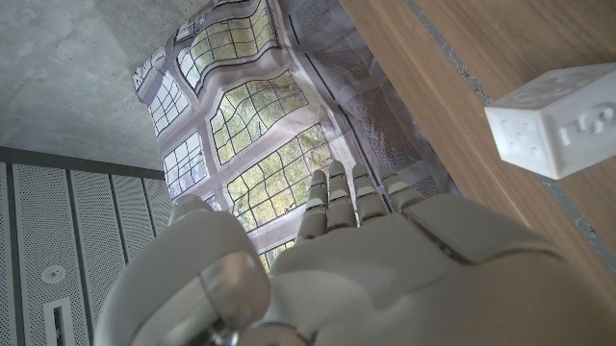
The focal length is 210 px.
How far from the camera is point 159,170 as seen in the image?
167.4cm

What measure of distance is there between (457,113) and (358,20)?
380 millimetres

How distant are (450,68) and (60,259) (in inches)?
62.49

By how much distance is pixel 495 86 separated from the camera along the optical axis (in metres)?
0.243

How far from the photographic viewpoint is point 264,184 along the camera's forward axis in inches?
23.91

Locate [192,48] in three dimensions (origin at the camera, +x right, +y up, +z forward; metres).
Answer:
(-0.370, 0.402, 0.718)

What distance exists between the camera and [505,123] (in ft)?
0.581

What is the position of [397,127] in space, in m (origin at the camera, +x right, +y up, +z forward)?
(0.234, 0.117, 0.530)

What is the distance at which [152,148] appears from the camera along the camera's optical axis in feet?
4.697

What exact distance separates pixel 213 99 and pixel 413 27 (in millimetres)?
586

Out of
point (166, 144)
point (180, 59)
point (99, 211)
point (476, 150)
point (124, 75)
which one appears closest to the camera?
point (476, 150)

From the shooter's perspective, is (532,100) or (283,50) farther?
(283,50)

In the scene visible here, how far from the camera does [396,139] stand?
51.9 cm

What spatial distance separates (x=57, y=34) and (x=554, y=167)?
1.297m

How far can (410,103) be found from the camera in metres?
0.504

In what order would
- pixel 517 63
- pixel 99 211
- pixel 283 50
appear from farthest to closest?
1. pixel 99 211
2. pixel 283 50
3. pixel 517 63

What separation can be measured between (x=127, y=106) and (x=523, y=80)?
4.717 ft

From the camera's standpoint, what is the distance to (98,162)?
4.377ft

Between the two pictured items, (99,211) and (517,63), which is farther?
(99,211)

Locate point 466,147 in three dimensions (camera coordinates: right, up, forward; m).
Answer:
(0.280, 0.049, 0.368)

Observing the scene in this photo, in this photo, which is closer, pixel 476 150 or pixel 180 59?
pixel 476 150

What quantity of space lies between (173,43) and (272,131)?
22.95 inches

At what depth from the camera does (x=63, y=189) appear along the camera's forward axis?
1.123 m
